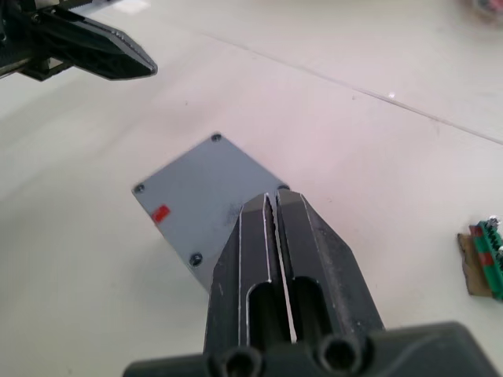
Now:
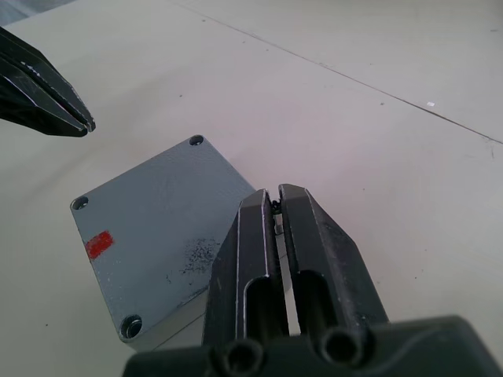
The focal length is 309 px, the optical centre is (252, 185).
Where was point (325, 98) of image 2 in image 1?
[310, 96]
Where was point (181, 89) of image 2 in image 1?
[194, 94]
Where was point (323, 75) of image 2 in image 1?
[307, 76]
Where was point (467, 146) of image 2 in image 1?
[418, 127]
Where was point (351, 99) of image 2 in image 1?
[330, 95]
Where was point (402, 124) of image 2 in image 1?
[370, 113]
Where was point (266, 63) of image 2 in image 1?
[260, 68]
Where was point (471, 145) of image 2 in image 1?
[420, 127]
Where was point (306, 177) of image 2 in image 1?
[299, 157]
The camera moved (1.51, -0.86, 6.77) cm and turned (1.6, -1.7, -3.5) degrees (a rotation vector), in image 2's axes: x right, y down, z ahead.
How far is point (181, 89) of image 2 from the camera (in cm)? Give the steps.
Same point in image 1: (194, 94)
Lens distortion: small
Corrected for the turn = (194, 94) rotated by (-1.6, 1.7, 3.5) degrees = (209, 101)
Disparity in x = 209 - 181 = 28 px
Pixels from centre = 209 - 252 = -43 px
Depth = (focal length * move right - pixels from centre * move ahead) / disparity = (309 * 1.51 - (-43) * 6.77) / 28 = (466.59 - (-291.11)) / 28 = 757.7 / 28 = 27.1 cm
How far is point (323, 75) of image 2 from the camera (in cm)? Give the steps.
Same point in image 1: (307, 76)
Lens distortion: small
Corrected for the turn = (307, 76) rotated by (-1.6, 1.7, 3.5) degrees = (322, 89)
Disparity in y = 89 - 75 = 14 px
Pixels from centre = 89 - 185 = -96 px
Depth = (focal length * move down - pixels from centre * move ahead) / disparity = (309 * (-0.86) - (-96) * 6.77) / 14 = (-265.74 - (-649.92)) / 14 = 384.18 / 14 = 27.4 cm
